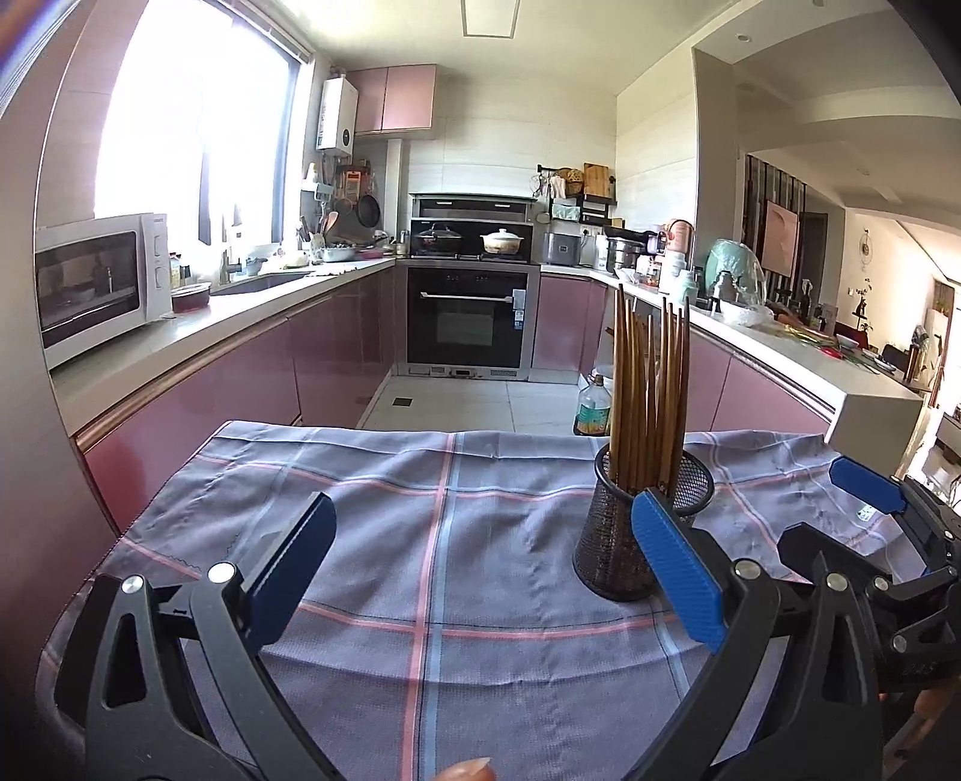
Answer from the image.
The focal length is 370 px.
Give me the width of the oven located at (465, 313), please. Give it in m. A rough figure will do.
Around 0.83 meters

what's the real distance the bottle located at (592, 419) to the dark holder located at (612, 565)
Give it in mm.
Around 1581 millimeters

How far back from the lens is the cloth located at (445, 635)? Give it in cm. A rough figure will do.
Around 20 centimeters

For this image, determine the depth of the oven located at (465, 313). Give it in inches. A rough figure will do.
Around 89 inches

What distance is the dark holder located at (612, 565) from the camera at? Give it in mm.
Around 224 millimeters

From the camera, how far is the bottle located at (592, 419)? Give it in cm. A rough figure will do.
Around 174 centimeters

